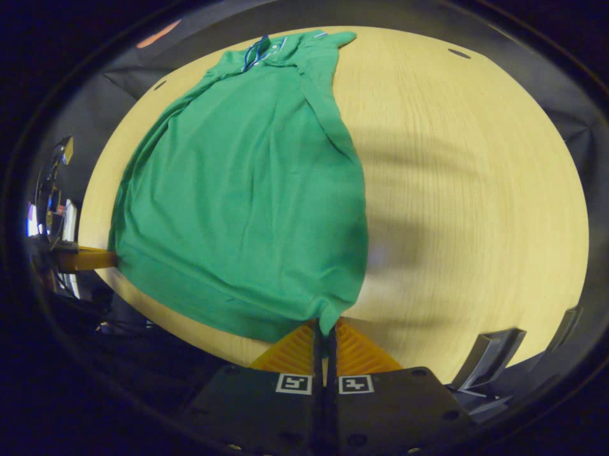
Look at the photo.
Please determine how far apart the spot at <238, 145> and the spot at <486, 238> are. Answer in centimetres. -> 23.0 cm
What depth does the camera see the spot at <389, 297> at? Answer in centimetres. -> 12.2 cm
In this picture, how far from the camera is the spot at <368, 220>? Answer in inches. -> 5.3 in
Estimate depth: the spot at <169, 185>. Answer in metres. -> 0.185 m
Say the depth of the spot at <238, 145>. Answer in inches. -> 6.7 in
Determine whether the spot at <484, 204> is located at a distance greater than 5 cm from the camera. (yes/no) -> yes
